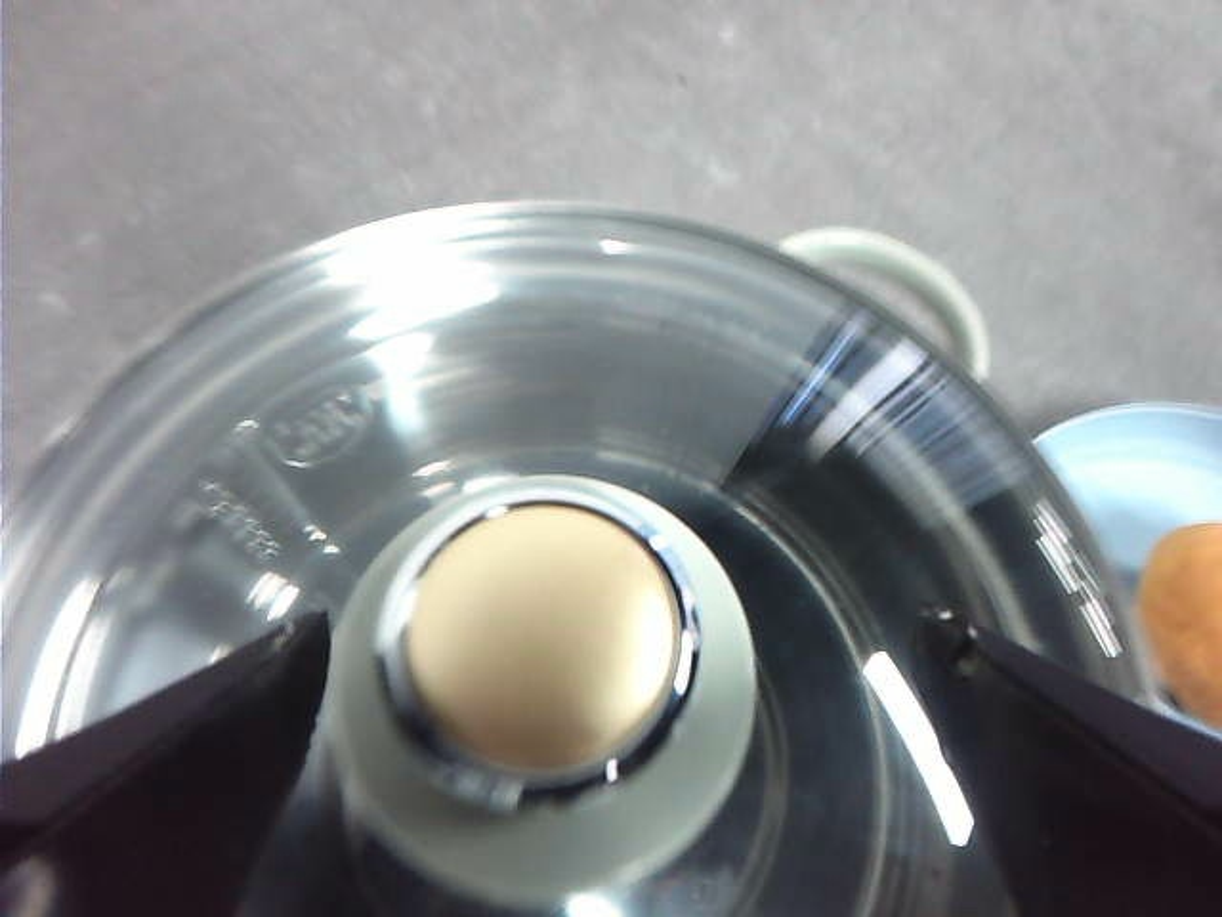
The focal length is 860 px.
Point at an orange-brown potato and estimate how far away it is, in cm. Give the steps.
Position in the image: (1180, 581)
Edge pixels: (1179, 530), (1179, 702)
Size in pixels = 702 - 530 = 172 px
True size ~ 5.9 cm
Depth = focal length * true size / size in pixels = 860 * 5.9 / 172 = 29.5 cm
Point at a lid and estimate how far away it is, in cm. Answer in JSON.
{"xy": [621, 495], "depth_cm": 13.9}
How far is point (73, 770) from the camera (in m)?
0.085
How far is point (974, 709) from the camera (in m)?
0.115
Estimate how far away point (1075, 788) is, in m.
0.095
